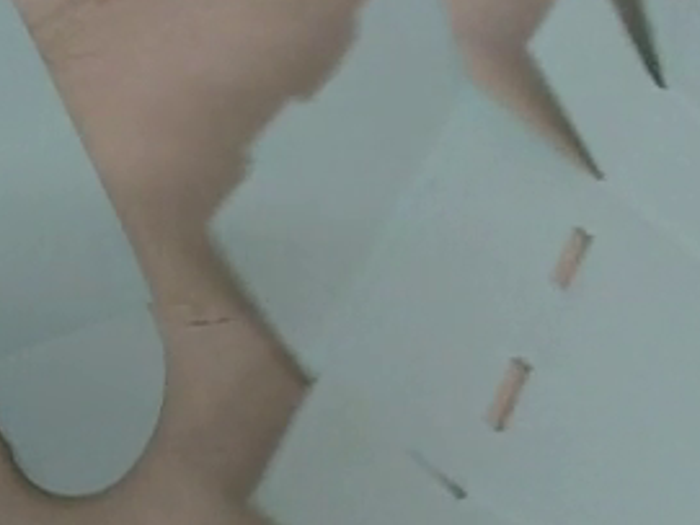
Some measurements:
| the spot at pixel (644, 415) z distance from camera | 249 mm |
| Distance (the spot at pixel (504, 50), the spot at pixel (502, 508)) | 128 mm |
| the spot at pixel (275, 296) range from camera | 219 mm |
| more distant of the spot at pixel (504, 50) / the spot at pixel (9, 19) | the spot at pixel (504, 50) |
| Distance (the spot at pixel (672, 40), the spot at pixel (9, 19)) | 195 mm |
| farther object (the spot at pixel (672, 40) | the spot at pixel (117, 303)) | the spot at pixel (672, 40) |
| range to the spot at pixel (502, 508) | 222 mm |
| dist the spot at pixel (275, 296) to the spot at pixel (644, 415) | 99 mm |
